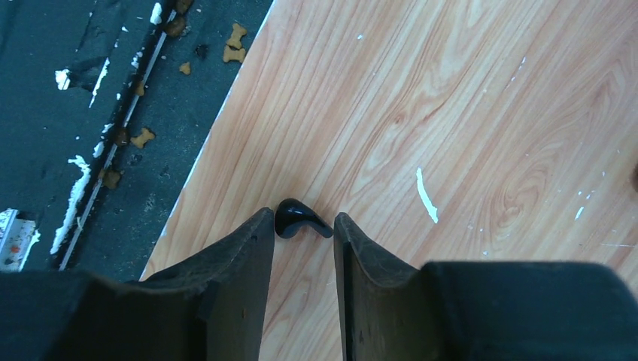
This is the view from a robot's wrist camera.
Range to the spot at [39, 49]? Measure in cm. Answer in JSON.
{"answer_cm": 11.7}

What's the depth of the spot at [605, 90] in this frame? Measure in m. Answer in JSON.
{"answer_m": 0.175}

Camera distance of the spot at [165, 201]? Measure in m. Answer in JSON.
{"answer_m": 0.161}

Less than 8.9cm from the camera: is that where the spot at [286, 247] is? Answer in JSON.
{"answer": false}

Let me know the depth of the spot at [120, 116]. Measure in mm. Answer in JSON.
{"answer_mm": 134}

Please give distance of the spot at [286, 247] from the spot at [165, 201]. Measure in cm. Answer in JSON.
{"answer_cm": 6.5}

